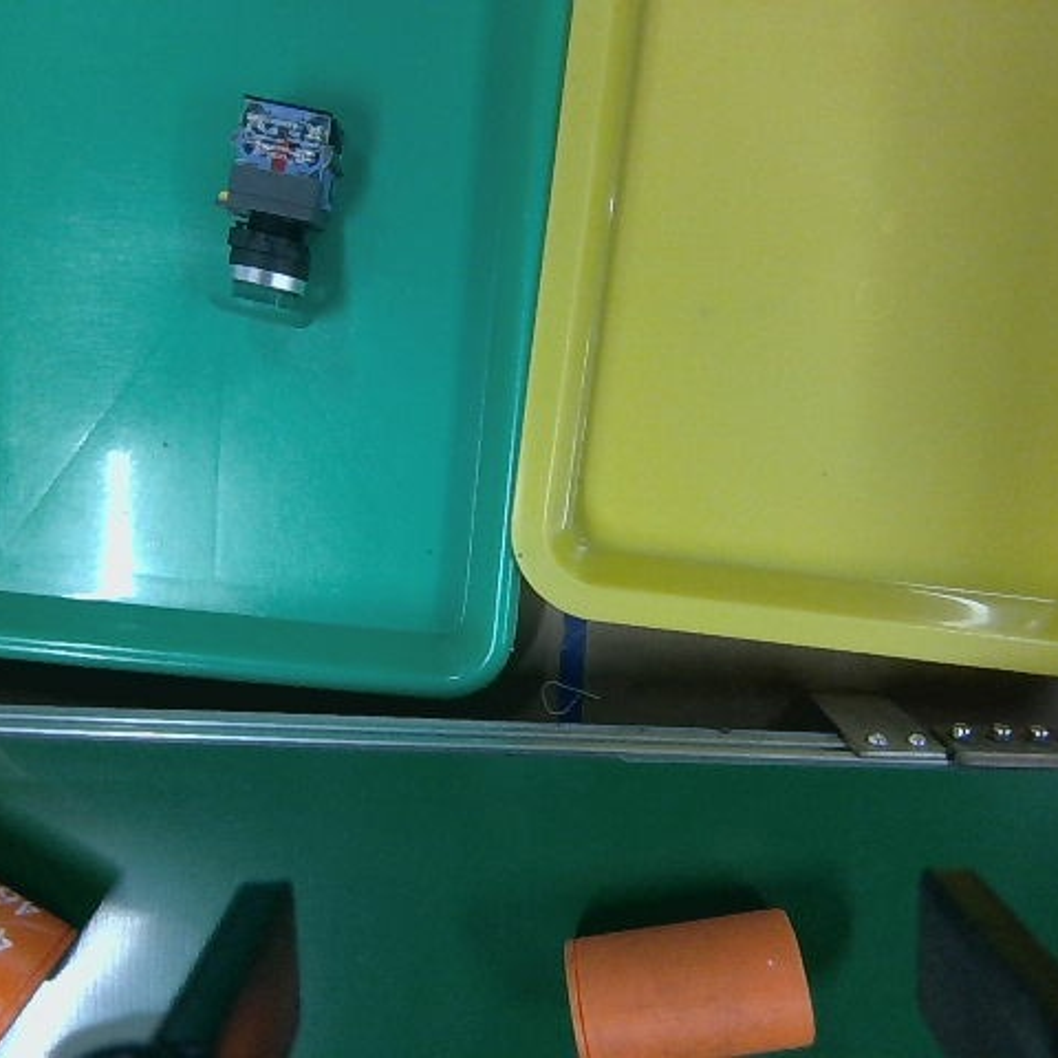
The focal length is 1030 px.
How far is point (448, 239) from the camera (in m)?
0.402
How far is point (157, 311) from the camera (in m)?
0.408
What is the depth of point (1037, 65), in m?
0.388
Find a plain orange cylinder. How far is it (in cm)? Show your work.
Location: (713, 986)
Edge pixels: (571, 1010), (806, 975)
Apparent span = sqrt((806 - 571)**2 + (1010 - 975)**2) = 238 px
True span ~ 8.3 cm
Distance from the camera = focal length * true span / apparent span = 1030 * 8.3 / 238 = 35.9 cm
